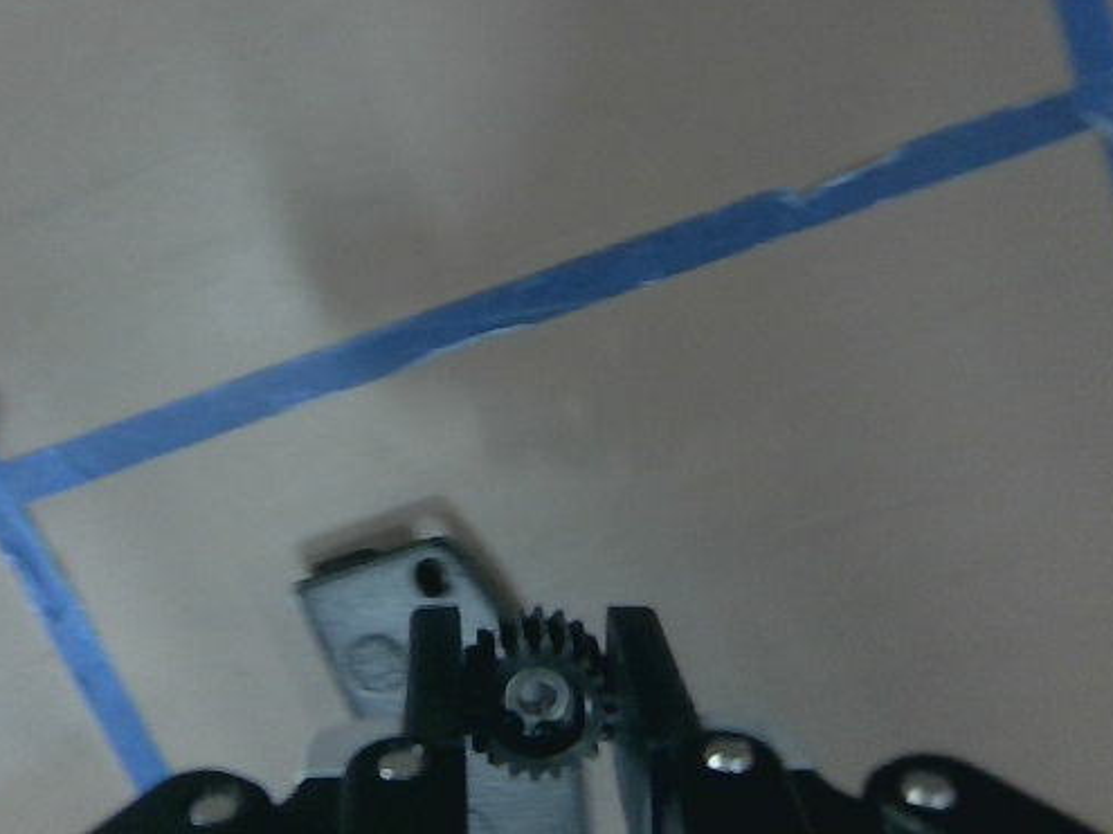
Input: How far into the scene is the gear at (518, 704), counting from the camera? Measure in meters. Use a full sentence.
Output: Seen from the camera, the gear at (518, 704) lies at a depth of 0.127 m.
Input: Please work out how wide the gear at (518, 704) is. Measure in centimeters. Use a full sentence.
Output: The gear at (518, 704) is approximately 1.9 cm in width.
